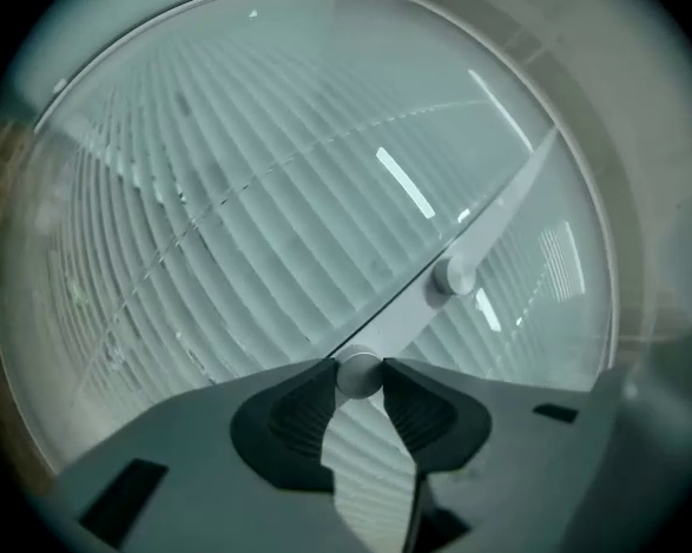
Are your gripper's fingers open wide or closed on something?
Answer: Closed on something
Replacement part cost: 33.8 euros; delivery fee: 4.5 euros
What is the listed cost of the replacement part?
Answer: 33.8 euros
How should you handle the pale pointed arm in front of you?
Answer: Move it gently and smoothly, without twisting or bending it.
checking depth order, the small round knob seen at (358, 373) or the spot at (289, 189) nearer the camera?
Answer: The small round knob seen at (358, 373) is closer.
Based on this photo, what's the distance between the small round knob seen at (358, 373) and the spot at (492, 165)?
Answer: My estimate is 299 millimetres.
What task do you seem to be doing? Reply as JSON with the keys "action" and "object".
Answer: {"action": "gripping or moving", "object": "pale pointed arm with round knobs"}
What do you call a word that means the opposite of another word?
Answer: An antonym
